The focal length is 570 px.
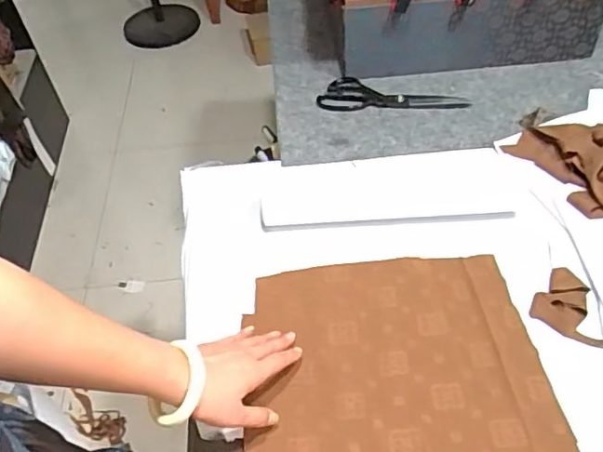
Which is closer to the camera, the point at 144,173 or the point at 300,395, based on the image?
the point at 300,395

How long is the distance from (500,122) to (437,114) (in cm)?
10.3

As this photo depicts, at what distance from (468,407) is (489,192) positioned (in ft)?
1.121

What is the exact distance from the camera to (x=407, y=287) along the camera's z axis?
2.474 feet

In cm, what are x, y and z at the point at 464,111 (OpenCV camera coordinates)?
(28.0, -19.7, 97.3)

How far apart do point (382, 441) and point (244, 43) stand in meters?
2.204

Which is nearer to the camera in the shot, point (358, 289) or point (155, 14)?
point (358, 289)

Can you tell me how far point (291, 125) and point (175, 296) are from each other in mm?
965

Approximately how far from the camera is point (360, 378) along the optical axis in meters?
0.672

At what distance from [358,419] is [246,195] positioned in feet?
1.223

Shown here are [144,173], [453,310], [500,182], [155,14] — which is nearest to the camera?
[453,310]

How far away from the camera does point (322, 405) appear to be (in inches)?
25.54

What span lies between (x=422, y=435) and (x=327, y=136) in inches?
19.98

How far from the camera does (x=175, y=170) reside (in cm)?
209.0

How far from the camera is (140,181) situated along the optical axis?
209.5 centimetres

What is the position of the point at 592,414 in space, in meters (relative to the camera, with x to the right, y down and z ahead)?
(0.323, 0.209, 0.629)

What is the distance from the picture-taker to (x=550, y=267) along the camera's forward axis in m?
0.754

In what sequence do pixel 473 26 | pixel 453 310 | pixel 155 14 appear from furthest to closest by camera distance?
pixel 155 14 > pixel 473 26 > pixel 453 310

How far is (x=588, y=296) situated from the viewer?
722 millimetres

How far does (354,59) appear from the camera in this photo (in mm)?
1027

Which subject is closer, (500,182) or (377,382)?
(377,382)

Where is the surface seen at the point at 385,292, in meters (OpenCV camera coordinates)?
(0.112, 0.088, 0.753)

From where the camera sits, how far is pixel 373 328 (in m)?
0.714
